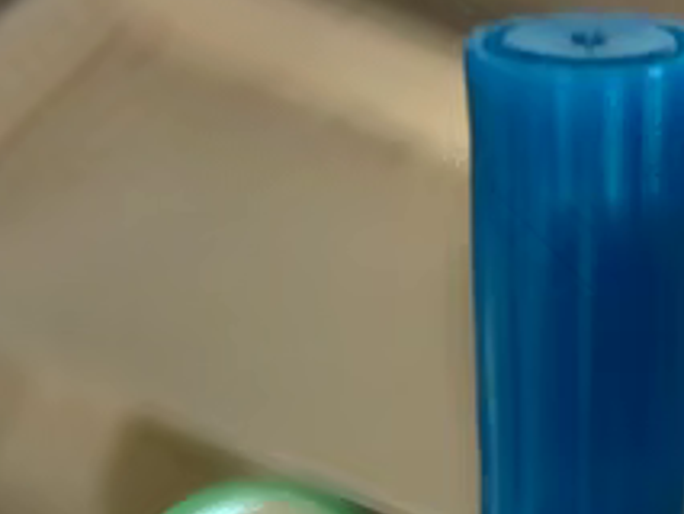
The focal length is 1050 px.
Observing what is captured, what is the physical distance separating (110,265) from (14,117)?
0.062 m

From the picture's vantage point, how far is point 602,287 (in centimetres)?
6.6

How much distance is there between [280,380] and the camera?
0.306 m

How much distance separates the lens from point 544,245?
6.6cm

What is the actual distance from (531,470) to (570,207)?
0.020 m

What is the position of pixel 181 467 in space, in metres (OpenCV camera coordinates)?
(-0.057, 0.077, 0.399)

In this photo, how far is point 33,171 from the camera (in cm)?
34.3

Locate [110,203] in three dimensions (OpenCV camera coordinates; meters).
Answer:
(-0.067, -0.015, 0.339)

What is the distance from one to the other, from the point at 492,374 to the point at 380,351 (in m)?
0.244

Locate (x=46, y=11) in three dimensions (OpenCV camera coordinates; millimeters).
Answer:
(-88, -75, 362)

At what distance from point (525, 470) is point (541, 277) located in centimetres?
1.5

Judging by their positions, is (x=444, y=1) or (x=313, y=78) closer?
(x=313, y=78)

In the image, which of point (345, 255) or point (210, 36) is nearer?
point (345, 255)

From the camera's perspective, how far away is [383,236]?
0.344 m

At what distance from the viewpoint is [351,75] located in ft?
1.232

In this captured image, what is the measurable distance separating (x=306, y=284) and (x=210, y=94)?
83 millimetres

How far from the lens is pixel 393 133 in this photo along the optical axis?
0.372 m

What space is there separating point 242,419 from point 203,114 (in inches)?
4.56

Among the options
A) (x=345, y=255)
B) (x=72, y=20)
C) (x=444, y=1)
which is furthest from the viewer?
(x=444, y=1)

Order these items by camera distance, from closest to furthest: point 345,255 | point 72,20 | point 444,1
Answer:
point 345,255 < point 72,20 < point 444,1

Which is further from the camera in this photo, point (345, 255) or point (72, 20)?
point (72, 20)

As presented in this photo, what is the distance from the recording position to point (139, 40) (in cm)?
38.3

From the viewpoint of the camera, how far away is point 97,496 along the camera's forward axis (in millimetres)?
402
